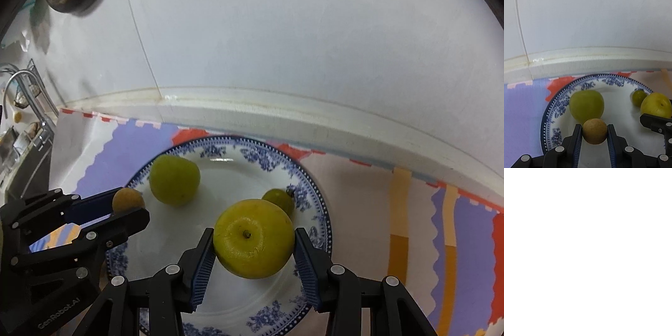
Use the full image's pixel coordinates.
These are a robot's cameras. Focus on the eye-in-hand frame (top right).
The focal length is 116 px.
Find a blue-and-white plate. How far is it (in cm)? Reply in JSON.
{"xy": [558, 106], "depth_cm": 17.5}
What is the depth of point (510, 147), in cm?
13.3
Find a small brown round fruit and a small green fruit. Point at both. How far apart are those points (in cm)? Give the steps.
Small brown round fruit: at (595, 133), depth ≈ 10.1 cm
Small green fruit: at (639, 97), depth ≈ 18.8 cm
Difference in the image plane ≈ 8.3 cm
Depth difference = 18.8 − 10.1 = 8.7 cm
Straight-line distance = √(difference in the image plane² + depth difference²) = √(8.3² + 8.7²) = 12.0 cm
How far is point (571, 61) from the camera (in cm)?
20.4
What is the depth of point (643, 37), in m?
0.204
